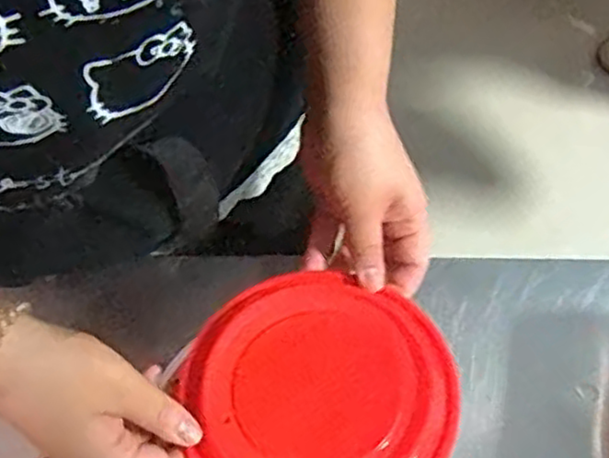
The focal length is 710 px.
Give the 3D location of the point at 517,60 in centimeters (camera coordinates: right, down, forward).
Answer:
(45.8, -36.2, 150.9)

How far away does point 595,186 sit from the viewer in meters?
1.400

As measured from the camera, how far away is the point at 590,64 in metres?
1.475

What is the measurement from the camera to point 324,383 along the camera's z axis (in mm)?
427

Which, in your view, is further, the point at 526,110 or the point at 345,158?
the point at 526,110

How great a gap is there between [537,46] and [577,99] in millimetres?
150

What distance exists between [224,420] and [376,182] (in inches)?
6.81

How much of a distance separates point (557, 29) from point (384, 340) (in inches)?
50.07

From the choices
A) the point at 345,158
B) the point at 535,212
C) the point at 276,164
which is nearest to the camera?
the point at 345,158

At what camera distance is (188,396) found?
1.362 ft

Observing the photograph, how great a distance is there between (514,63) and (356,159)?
117.9 cm

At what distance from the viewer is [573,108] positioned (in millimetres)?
1444

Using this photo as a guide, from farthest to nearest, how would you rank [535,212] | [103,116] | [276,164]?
[535,212] → [276,164] → [103,116]

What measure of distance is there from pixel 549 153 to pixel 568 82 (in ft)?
0.578

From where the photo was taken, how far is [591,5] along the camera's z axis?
1.472 m

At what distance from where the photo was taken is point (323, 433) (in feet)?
1.345

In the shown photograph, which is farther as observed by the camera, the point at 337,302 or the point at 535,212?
the point at 535,212

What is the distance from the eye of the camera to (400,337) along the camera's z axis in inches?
17.18

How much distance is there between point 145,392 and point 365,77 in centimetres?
22.7

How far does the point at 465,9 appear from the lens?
1537mm

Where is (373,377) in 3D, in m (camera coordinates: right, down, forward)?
(0.042, 0.091, 0.427)

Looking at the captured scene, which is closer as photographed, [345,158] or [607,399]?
[345,158]

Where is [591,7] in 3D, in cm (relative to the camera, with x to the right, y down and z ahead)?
(60.5, -46.5, 147.0)
